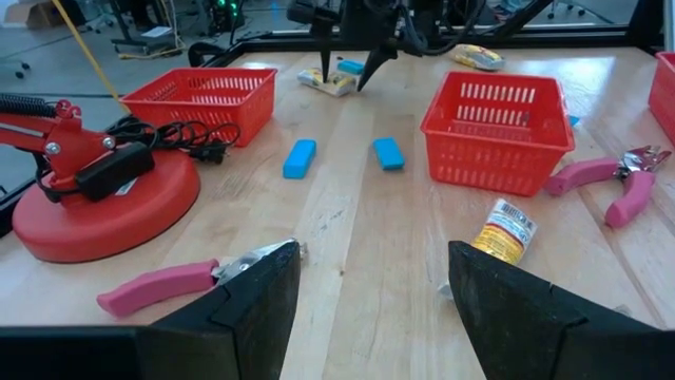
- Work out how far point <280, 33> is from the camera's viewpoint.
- 29.1 inches
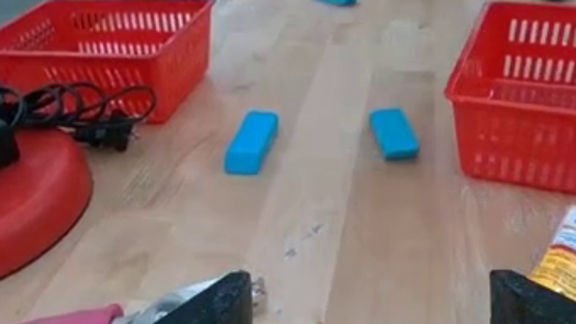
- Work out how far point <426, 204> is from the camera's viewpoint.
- 11.8 inches
